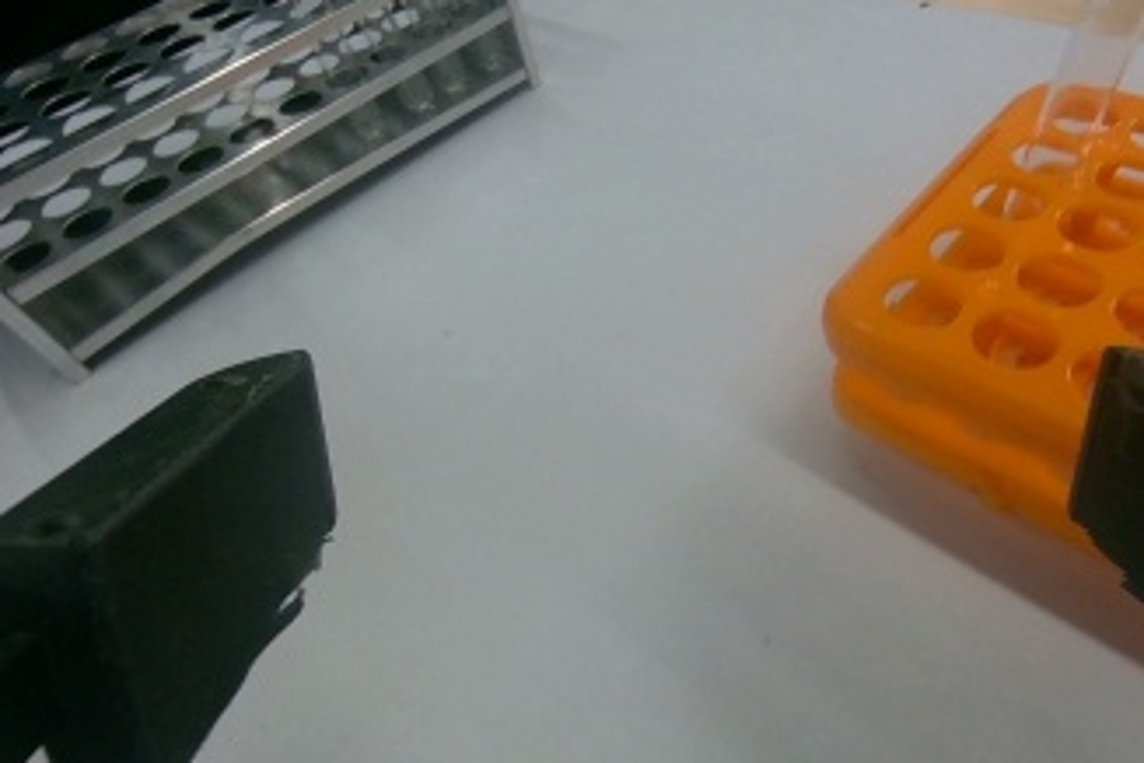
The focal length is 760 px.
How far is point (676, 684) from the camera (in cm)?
17.7
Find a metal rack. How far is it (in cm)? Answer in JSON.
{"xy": [89, 208], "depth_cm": 28.2}
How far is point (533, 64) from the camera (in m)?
0.37
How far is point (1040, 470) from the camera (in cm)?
17.0
